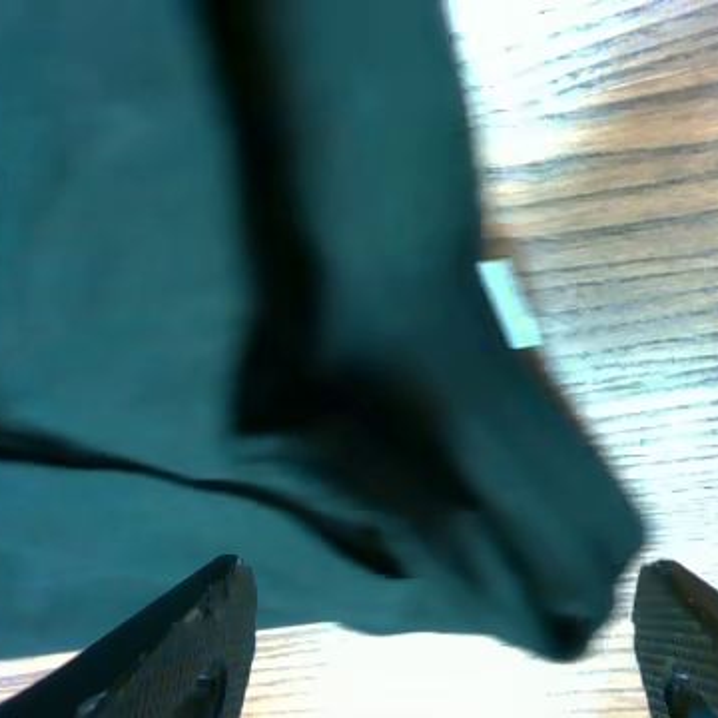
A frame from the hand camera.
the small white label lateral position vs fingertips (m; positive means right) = 0.017
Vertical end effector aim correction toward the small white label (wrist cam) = up
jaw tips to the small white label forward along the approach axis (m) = 0.090
